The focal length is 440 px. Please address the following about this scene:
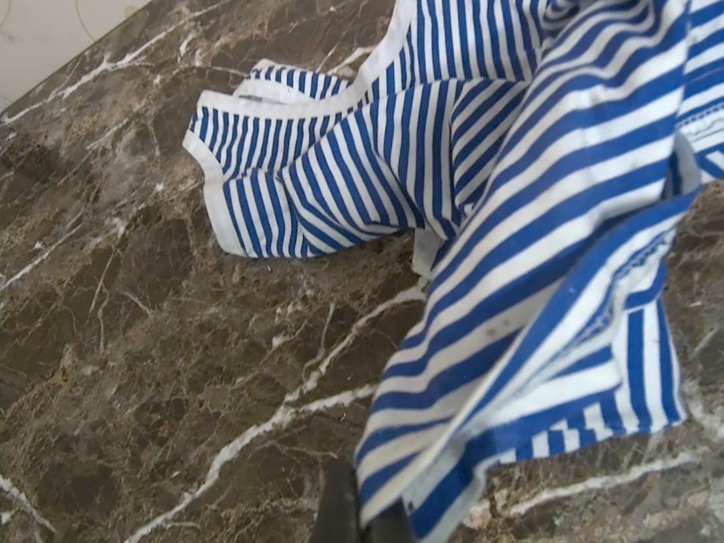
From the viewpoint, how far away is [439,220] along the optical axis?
22.7cm

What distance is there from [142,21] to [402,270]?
35.7cm

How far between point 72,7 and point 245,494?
1.511ft

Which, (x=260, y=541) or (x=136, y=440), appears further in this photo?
(x=136, y=440)

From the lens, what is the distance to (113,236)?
34.1 cm

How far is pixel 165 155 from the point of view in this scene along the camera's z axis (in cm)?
34.6

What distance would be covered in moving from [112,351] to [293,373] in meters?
0.144

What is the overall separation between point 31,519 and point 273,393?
18.6 centimetres

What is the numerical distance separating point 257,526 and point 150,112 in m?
0.308

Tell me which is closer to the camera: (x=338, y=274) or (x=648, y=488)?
(x=648, y=488)

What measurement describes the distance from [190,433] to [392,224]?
0.558 feet

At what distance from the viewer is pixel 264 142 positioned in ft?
1.015

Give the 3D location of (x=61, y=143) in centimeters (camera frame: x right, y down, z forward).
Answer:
(-27.7, -11.1, 39.4)

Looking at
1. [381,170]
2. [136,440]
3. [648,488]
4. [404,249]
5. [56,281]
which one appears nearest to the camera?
[648,488]

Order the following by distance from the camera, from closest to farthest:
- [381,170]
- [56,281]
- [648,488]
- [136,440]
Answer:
1. [648,488]
2. [381,170]
3. [136,440]
4. [56,281]

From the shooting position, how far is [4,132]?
1.410ft

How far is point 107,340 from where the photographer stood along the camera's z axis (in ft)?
1.034

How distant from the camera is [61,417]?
0.311 m

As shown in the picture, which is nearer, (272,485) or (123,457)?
(272,485)

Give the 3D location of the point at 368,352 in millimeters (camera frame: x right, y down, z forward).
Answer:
(3, 42, 251)

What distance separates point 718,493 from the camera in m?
0.186

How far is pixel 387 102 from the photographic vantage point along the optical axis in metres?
0.244

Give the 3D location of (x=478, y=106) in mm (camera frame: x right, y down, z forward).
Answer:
(63, -84, 233)
